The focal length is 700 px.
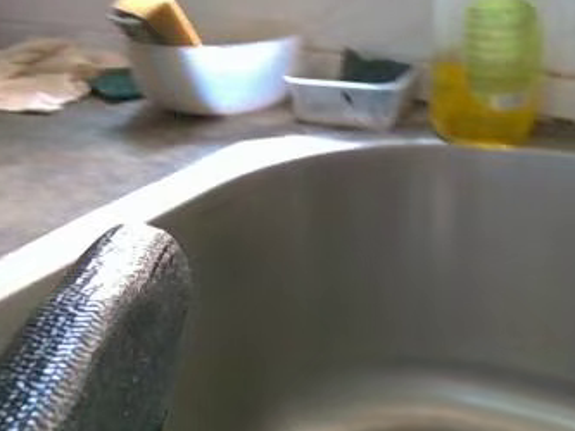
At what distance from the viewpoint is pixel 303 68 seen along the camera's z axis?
521 mm

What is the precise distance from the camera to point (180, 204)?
375 mm

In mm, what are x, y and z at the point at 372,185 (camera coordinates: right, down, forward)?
(55, -20, 449)

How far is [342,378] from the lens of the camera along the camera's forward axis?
0.480 meters

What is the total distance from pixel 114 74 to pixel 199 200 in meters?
0.276

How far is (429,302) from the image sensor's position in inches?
18.68

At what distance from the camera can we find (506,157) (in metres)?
0.434

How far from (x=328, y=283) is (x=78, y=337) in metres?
0.391

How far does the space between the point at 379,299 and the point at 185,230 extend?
15.6 centimetres

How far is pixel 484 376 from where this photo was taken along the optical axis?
0.485m

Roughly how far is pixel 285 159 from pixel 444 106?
11.0 centimetres

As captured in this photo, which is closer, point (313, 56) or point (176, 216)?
point (176, 216)

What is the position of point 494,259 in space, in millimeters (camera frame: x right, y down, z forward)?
(137, 29, 456)

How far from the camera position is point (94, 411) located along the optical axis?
0.069m

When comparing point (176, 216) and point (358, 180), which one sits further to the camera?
point (358, 180)

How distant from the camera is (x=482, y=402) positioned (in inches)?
19.00

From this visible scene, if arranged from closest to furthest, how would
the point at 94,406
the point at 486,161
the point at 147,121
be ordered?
the point at 94,406
the point at 486,161
the point at 147,121

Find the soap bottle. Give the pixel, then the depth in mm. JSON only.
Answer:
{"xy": [489, 30], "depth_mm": 404}
